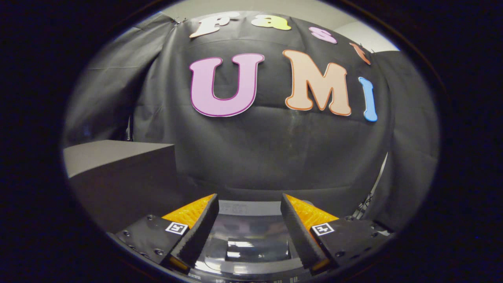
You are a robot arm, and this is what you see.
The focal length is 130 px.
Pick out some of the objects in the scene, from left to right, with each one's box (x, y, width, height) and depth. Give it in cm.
purple letter: [189, 53, 75, 64]; 42.1 cm
orange letter: [283, 50, 68, 66]; 37.2 cm

